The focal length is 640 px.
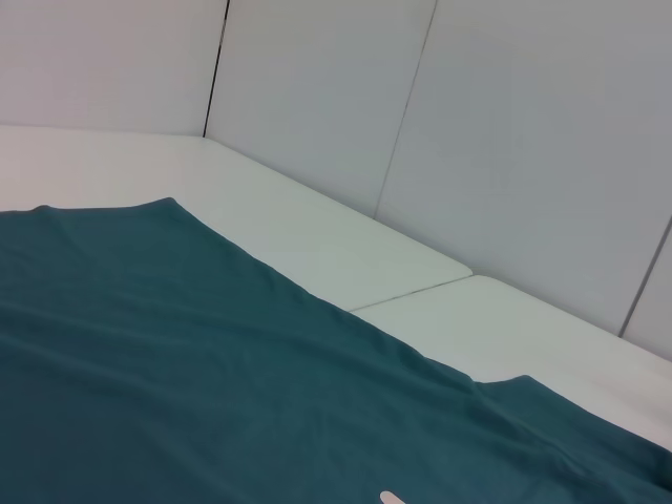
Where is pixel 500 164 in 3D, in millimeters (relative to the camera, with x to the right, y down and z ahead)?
(229, -124, 861)

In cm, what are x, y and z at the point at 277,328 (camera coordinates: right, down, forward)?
(-4.5, 6.2, 54.9)

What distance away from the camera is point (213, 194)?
86.7cm

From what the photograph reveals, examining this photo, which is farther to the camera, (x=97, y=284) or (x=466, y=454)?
(x=97, y=284)

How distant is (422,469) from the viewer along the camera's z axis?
0.422 metres

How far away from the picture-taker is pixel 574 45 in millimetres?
787

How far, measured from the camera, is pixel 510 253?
34.13 inches

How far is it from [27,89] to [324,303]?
579 millimetres

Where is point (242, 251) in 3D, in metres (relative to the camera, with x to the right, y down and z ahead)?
(-0.094, -0.005, 0.681)

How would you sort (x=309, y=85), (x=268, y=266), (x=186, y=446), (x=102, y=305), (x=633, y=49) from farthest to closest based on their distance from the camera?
(x=309, y=85) → (x=633, y=49) → (x=268, y=266) → (x=102, y=305) → (x=186, y=446)

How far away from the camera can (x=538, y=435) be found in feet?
1.596

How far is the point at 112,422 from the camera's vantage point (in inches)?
15.18

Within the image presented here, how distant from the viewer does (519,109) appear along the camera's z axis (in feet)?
2.746

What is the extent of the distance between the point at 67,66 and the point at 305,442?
29.33 inches

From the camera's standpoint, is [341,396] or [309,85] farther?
[309,85]

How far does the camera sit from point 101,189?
2.510ft

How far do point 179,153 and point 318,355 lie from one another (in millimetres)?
594

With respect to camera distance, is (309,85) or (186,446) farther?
(309,85)

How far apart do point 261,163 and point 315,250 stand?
383mm

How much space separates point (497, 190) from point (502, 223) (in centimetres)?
4.5

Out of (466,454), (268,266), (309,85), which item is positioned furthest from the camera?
(309,85)

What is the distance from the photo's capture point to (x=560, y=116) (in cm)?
80.7

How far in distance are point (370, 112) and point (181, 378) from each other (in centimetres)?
62.9
